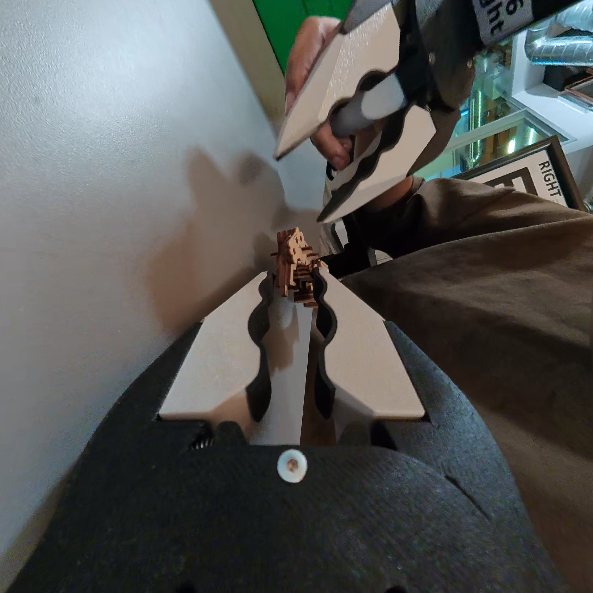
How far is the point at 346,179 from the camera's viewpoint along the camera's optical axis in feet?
0.576

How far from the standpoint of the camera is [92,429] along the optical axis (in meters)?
0.076

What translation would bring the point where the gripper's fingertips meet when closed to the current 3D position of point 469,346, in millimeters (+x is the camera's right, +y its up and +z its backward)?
(160, -60, -77)

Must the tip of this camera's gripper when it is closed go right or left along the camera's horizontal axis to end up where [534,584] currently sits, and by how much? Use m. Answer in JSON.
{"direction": "right", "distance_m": 0.037}

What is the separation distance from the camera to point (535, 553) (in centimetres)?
4.3

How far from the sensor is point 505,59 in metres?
3.471

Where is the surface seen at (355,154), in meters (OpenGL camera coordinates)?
(0.050, 0.122, -0.213)

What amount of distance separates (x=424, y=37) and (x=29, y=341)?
0.226m

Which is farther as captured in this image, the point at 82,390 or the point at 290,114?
the point at 290,114

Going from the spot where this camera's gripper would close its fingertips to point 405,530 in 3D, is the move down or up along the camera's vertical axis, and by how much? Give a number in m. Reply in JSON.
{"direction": "down", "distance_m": 0.054}

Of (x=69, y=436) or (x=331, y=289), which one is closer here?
(x=69, y=436)

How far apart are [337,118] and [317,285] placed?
0.478ft

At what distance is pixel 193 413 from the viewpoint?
0.208 feet

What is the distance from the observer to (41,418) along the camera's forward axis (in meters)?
0.066

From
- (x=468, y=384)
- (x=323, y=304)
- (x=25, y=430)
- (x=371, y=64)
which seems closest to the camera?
(x=25, y=430)

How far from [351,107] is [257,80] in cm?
12.9

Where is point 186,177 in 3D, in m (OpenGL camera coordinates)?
(-0.059, 0.064, -0.133)

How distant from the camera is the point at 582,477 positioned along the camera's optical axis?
0.161 m

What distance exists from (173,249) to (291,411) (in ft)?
0.433

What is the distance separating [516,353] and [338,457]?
9.41 inches

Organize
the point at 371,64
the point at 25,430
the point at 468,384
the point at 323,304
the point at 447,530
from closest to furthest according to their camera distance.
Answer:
1. the point at 447,530
2. the point at 25,430
3. the point at 323,304
4. the point at 371,64
5. the point at 468,384

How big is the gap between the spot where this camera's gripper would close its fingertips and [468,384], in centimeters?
18.7

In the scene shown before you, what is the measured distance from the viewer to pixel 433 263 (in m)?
0.307

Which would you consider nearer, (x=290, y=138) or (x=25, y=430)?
(x=25, y=430)

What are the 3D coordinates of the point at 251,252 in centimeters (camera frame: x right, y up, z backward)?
(-3.2, 3.1, -17.4)

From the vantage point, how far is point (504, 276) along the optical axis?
0.261 m

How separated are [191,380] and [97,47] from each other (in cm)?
14.0
